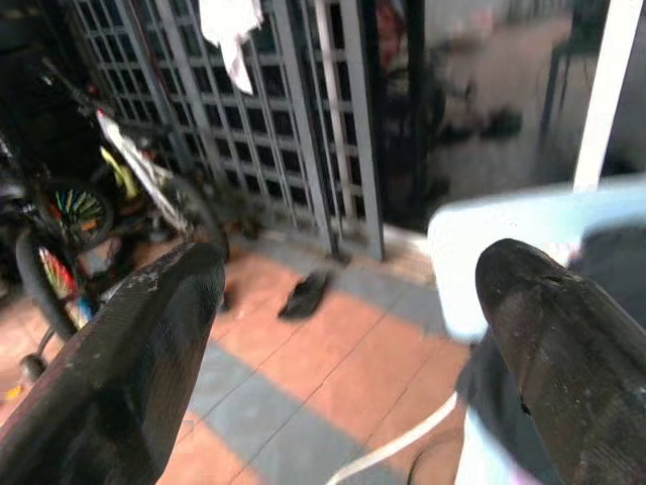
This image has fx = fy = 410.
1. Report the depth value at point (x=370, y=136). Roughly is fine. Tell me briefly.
Somewhere near 111 cm.
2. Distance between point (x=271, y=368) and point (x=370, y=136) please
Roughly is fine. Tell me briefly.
About 69 cm apart.
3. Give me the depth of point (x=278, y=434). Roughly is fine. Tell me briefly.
95 cm.
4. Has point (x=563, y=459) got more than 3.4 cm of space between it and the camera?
Yes
